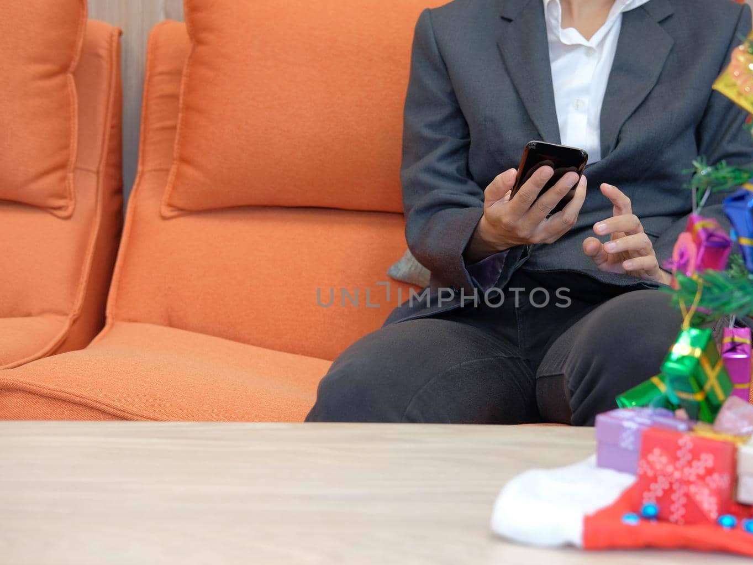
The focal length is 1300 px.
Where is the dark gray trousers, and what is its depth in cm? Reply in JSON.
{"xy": [503, 360], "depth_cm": 143.2}
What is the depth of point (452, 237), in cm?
153.1
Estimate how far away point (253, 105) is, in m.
1.836
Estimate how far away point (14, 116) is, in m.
1.834
